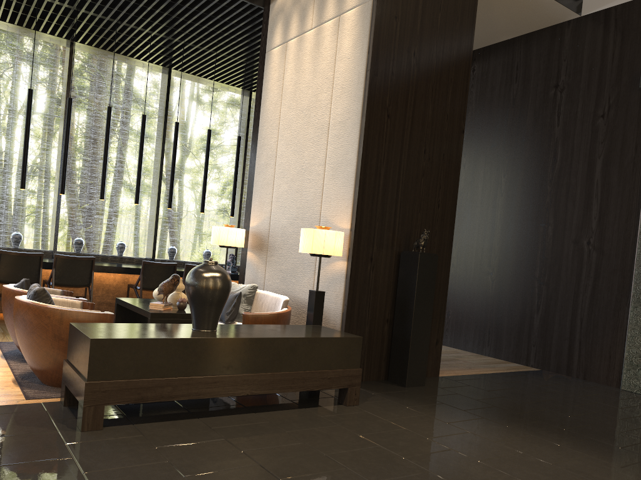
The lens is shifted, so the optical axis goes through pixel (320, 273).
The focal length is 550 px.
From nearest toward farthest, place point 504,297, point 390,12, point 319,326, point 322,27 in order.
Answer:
point 319,326 < point 390,12 < point 322,27 < point 504,297

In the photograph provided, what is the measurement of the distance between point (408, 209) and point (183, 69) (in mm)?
5797

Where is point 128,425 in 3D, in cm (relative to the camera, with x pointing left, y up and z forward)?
(112, -89, 322)

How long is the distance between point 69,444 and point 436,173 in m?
3.92

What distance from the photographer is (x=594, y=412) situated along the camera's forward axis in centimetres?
466

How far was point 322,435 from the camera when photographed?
337cm

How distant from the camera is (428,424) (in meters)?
3.84

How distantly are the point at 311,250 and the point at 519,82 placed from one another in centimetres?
427

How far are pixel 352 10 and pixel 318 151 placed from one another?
130 centimetres

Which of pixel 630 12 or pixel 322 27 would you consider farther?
pixel 630 12

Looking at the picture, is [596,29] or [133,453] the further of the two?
[596,29]

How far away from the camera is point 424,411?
4168 mm

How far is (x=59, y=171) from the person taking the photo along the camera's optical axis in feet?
27.2

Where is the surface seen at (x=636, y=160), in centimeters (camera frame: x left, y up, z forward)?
(-334, 118, 585)

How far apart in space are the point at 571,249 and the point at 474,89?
2.73 metres

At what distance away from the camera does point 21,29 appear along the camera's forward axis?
791 cm

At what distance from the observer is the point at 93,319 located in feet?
12.6

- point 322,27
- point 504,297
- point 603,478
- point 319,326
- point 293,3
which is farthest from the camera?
point 504,297

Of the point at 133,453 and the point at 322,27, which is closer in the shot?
the point at 133,453

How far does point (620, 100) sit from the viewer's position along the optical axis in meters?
6.04

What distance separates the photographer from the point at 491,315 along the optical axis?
7245 mm

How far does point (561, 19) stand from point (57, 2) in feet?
20.5

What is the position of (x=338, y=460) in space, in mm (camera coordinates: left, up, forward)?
(-96, -1012, 2977)
